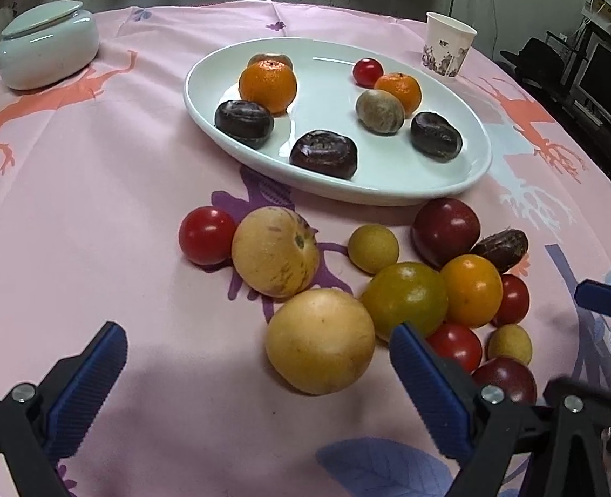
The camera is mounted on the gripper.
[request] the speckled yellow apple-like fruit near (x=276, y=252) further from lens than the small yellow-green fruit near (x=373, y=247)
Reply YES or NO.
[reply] NO
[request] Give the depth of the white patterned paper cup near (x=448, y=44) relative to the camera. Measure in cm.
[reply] Roughly 33.6 centimetres.
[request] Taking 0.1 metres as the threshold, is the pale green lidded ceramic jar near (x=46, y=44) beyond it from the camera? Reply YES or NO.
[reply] YES
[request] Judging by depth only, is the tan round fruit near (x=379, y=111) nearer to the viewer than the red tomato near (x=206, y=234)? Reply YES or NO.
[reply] NO
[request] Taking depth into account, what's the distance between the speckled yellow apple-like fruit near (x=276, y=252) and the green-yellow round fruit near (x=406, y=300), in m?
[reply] That's roughly 0.060 metres.
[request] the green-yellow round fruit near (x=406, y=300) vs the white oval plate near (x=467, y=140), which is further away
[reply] The white oval plate is further.
